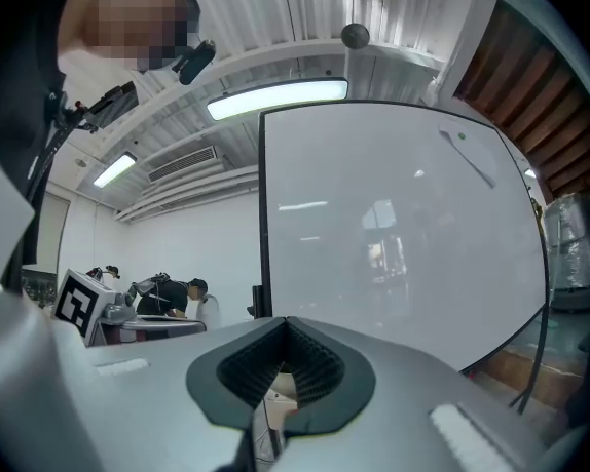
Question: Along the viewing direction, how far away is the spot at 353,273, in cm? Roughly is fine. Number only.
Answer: 32

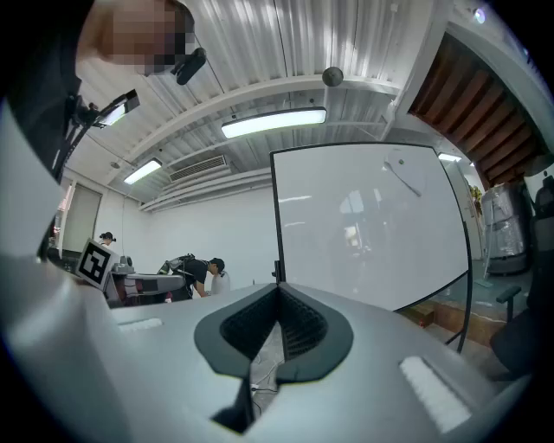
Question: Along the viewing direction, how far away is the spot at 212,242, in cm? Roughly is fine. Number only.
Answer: 253

